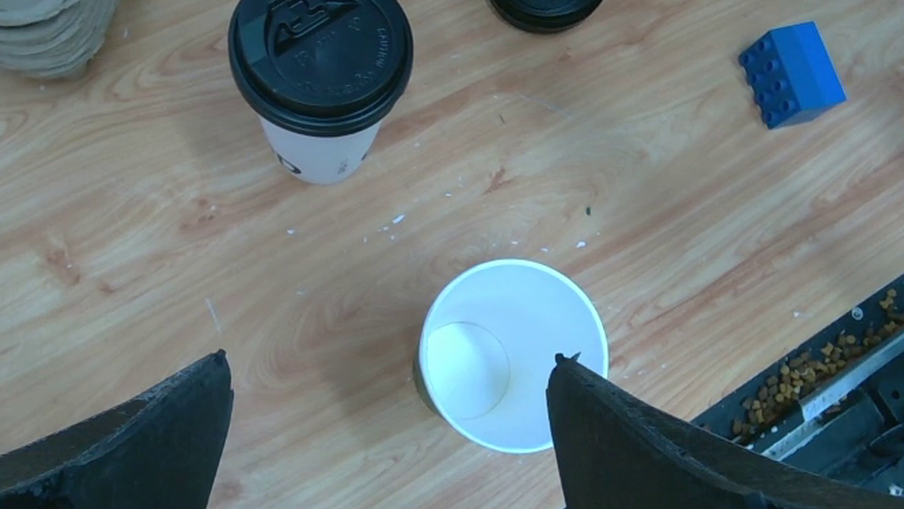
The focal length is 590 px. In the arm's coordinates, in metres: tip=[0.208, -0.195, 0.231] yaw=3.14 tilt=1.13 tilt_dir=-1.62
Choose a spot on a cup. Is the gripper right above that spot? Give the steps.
Cup: pixel (510, 318)
Spot straight below the gripper: (350, 412)
Error right in the image ≈ 0.088 m
Error up in the image ≈ 0.052 m
Image right, in the arm's axes = (cos(yaw), sin(yaw)) = (cos(3.14), sin(3.14)) = (-1.000, 0.002)
Image up, in the arm's axes = (-sin(yaw), cos(yaw)) = (-0.002, -1.000)
Move = error right × image right + error up × image up = 0.088 × (-1.000, 0.002) + 0.052 × (-0.002, -1.000) = (-0.088, -0.052) m
Goal = tip + move = (0.208, -0.195) + (-0.088, -0.052) = (0.120, -0.247) m
Length of the move = √((-0.088)² + (-0.052)²) = 0.102 m
Lined up (within 0.02 m)? 0.102 ≥ 0.02, so no
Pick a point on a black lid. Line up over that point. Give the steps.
Black lid: pixel (322, 33)
Spot straight below the gripper: (350, 412)
Error right in the image ≈ -0.023 m
Error up in the image ≈ 0.171 m
Image right, in the arm's axes = (cos(yaw), sin(yaw)) = (cos(3.14), sin(3.14)) = (-1.000, 0.002)
Image up, in the arm's axes = (-sin(yaw), cos(yaw)) = (-0.002, -1.000)
Move = error right × image right + error up × image up = -0.023 × (-1.000, 0.002) + 0.171 × (-0.002, -1.000) = (0.023, -0.171) m
Goal = tip + move = (0.208, -0.195) + (0.023, -0.171) = (0.231, -0.366) m
Length of the move = √(0.023² + (-0.171)²) = 0.173 m
Lined up before moving (within 0.02 m)? 0.173 ≥ 0.02, so no
